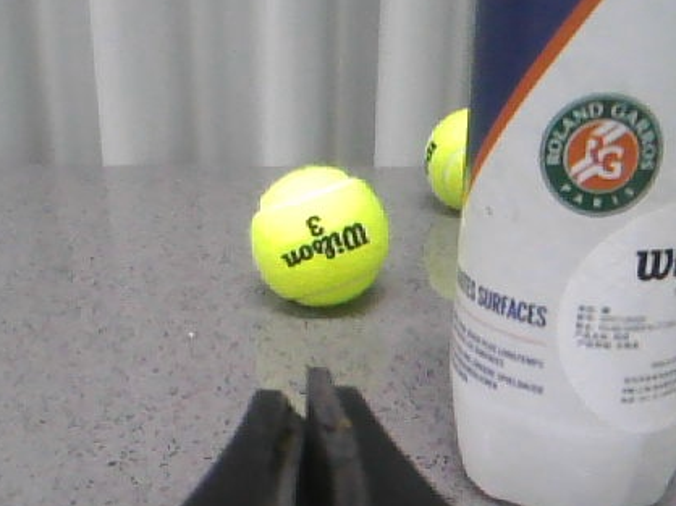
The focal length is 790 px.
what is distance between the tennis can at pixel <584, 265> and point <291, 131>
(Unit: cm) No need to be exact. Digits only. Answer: 47
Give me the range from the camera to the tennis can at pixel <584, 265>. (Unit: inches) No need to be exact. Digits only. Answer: 8
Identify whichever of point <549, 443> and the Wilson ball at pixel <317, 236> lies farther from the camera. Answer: Wilson ball at pixel <317, 236>
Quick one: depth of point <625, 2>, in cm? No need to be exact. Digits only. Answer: 19
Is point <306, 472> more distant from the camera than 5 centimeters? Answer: yes
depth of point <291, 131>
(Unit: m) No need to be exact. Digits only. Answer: 0.66
